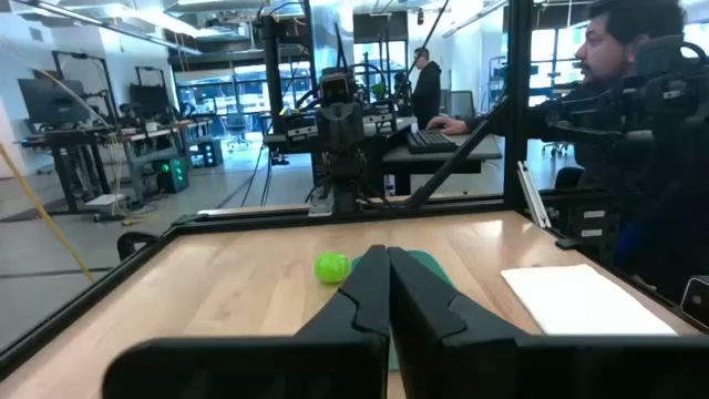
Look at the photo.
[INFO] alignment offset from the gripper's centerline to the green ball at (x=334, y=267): 4.4 cm left, 19.8 cm down
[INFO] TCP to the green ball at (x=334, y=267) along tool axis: 33.9 cm
